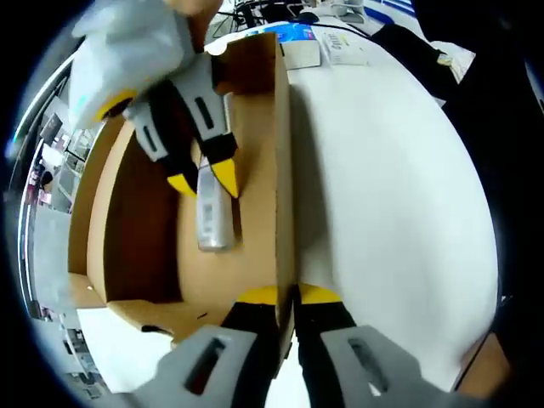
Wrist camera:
Let me know the depth of the point at 396,96. Measure in centimeters. Round it. Number only. 19
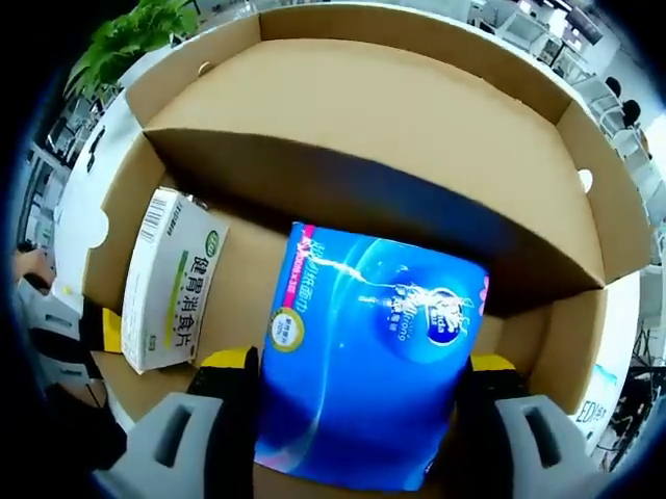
Let me know the depth of the point at 407,116. Measure in centimeters. Round it. Number only. 7
